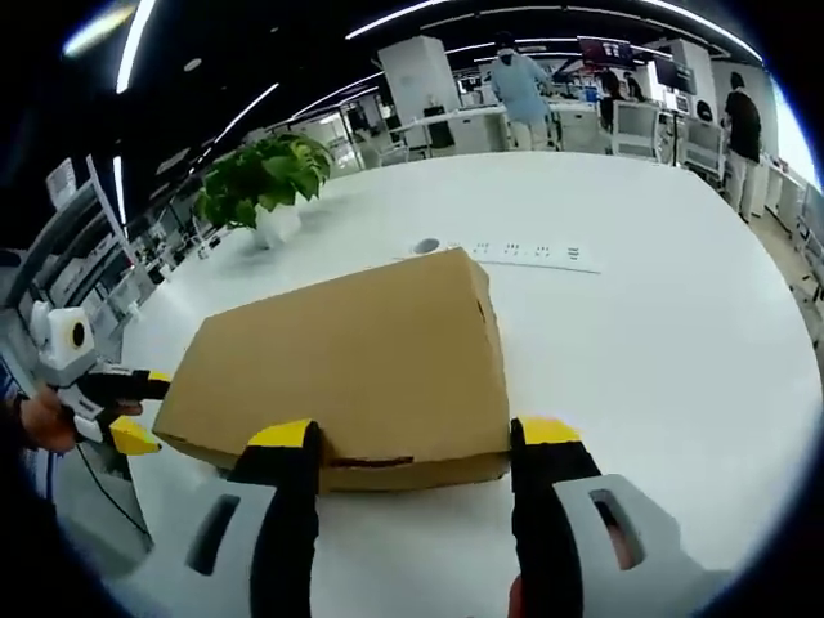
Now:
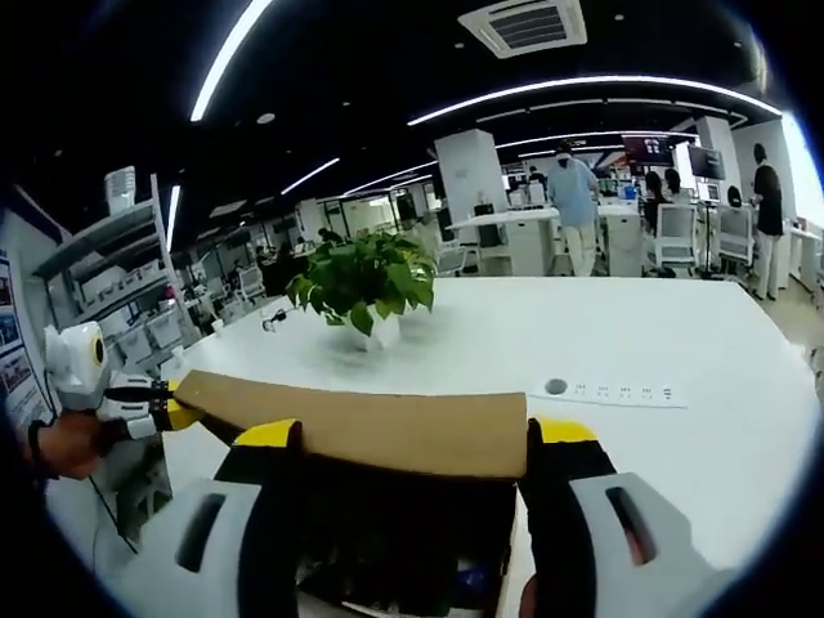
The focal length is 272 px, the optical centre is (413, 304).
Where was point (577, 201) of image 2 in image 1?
[525, 96]
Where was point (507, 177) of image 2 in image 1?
[461, 80]
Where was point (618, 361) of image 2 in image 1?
[514, 219]
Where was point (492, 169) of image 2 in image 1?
[442, 73]
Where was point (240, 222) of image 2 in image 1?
[188, 170]
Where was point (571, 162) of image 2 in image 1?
[516, 58]
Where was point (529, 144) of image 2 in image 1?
[482, 49]
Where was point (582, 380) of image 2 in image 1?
[459, 239]
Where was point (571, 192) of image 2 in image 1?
[517, 87]
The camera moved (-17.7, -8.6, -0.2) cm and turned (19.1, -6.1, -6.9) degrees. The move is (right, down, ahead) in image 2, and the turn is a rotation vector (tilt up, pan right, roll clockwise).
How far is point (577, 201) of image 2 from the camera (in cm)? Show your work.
Same point in image 1: (525, 96)
Lens distortion: too large to triangulate
Depth ≈ 201.7 cm
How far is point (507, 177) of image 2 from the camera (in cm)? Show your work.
Same point in image 1: (461, 80)
Lens distortion: too large to triangulate
Depth ≈ 532.5 cm
